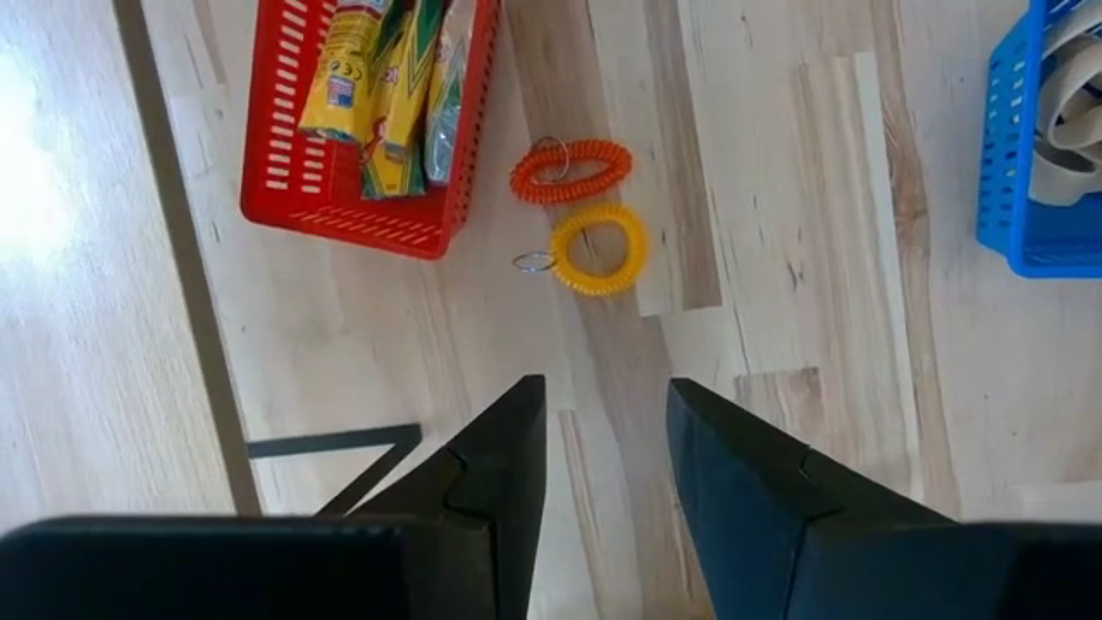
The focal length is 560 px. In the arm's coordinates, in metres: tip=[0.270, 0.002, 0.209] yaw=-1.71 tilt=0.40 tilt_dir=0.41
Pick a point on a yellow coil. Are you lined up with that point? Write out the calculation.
Yellow coil: at (591, 285)
Going straight down, the gripper lands at: (652, 344)
Error right in the image ≈ -0.033 m
Error up in the image ≈ 0.032 m
Image right, in the arm's axes = (cos(yaw), sin(yaw)) = (cos(-1.71), sin(-1.71)) = (-0.139, -0.990)
Image up, in the arm's axes = (-sin(yaw), cos(yaw)) = (0.990, -0.139)
Move = error right · image right + error up · image up = -0.033 · (-0.139, -0.990) + 0.032 · (0.990, -0.139) = (0.036, 0.028) m
Goal = tip + move = (0.270, 0.002) + (0.036, 0.028) = (0.306, 0.030) m
Length of the move = √(0.036² + 0.028²) = 0.046 m
Lined up (within 0.02 m)? 0.046 ≥ 0.02, so no
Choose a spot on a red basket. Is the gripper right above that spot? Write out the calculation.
Red basket: at (300, 178)
Going straight down, the gripper lands at: (652, 344)
Error right in the image ≈ -0.193 m
Error up in the image ≈ 0.092 m
Image right, in the arm's axes = (cos(yaw), sin(yaw)) = (cos(-1.71), sin(-1.71)) = (-0.139, -0.990)
Image up, in the arm's axes = (-sin(yaw), cos(yaw)) = (0.990, -0.139)
Move = error right · image right + error up · image up = -0.193 · (-0.139, -0.990) + 0.092 · (0.990, -0.139) = (0.118, 0.178) m
Goal = tip + move = (0.270, 0.002) + (0.118, 0.178) = (0.388, 0.180) m
Length of the move = √(0.118² + 0.178²) = 0.214 m
Lined up (within 0.02 m)? 0.214 ≥ 0.02, so no
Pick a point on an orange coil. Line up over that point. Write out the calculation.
Orange coil: at (553, 157)
Going straight down, the gripper lands at: (652, 344)
Error right in the image ≈ -0.051 m
Error up in the image ≈ 0.100 m
Image right, in the arm's axes = (cos(yaw), sin(yaw)) = (cos(-1.71), sin(-1.71)) = (-0.139, -0.990)
Image up, in the arm's axes = (-sin(yaw), cos(yaw)) = (0.990, -0.139)
Move = error right · image right + error up · image up = -0.051 · (-0.139, -0.990) + 0.100 · (0.990, -0.139) = (0.106, 0.037) m
Goal = tip + move = (0.270, 0.002) + (0.106, 0.037) = (0.376, 0.039) m
Length of the move = √(0.106² + 0.037²) = 0.112 m
Already lined up (within 0.02 m)? 0.112 ≥ 0.02, so no
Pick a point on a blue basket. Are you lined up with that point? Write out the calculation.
Blue basket: at (1046, 238)
Going straight down, the gripper lands at: (652, 344)
Error right in the image ≈ 0.184 m
Error up in the image ≈ 0.053 m
Image right, in the arm's axes = (cos(yaw), sin(yaw)) = (cos(-1.71), sin(-1.71)) = (-0.139, -0.990)
Image up, in the arm's axes = (-sin(yaw), cos(yaw)) = (0.990, -0.139)
Move = error right · image right + error up · image up = 0.184 · (-0.139, -0.990) + 0.053 · (0.990, -0.139) = (0.027, -0.190) m
Goal = tip + move = (0.270, 0.002) + (0.027, -0.190) = (0.297, -0.188) m
Length of the move = √(0.027² + (-0.190)²) = 0.192 m
Lined up (within 0.02 m)? 0.192 ≥ 0.02, so no
